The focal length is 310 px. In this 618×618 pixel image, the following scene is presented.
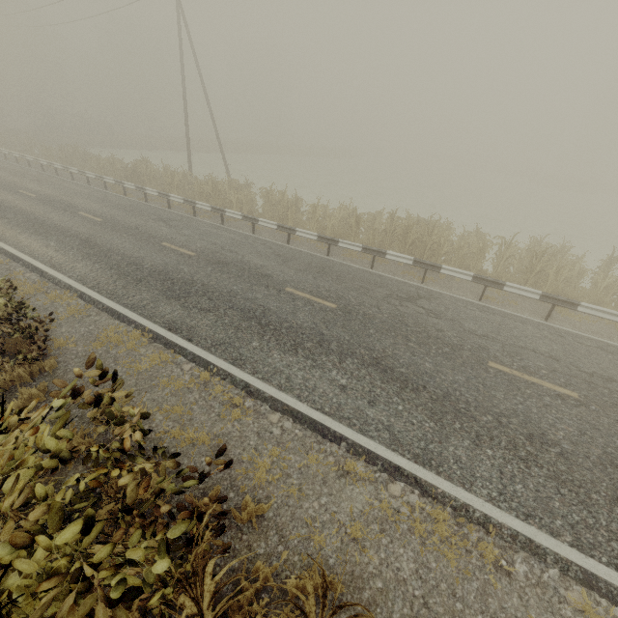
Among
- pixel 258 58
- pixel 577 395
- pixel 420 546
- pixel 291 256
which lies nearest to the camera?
pixel 420 546

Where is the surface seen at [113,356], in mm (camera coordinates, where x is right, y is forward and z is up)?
(-4311, 6812, -1054)

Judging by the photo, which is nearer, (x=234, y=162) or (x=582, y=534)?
(x=582, y=534)

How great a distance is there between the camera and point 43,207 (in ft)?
48.1

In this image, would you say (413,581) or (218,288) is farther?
(218,288)

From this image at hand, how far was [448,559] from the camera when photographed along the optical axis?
4086 millimetres

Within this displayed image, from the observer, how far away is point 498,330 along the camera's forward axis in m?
8.76

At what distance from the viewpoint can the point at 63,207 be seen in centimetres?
1489

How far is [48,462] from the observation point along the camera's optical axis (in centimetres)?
204

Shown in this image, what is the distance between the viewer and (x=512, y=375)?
705cm

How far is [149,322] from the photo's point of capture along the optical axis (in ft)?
25.5

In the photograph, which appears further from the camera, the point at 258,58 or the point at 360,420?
the point at 258,58

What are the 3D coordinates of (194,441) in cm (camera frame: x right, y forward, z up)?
(-193, 521, -224)

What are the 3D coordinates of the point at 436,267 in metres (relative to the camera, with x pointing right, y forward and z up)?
(4.53, 10.94, 1.45)

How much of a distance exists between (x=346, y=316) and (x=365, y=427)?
3.59 metres

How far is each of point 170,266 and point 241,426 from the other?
6.83 meters

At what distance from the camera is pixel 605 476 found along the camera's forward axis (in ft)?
16.7

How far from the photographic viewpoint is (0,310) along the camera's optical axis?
5297 millimetres

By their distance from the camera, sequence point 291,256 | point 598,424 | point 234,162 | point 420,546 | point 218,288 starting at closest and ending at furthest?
point 420,546 → point 598,424 → point 218,288 → point 291,256 → point 234,162

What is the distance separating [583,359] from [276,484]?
8.28m
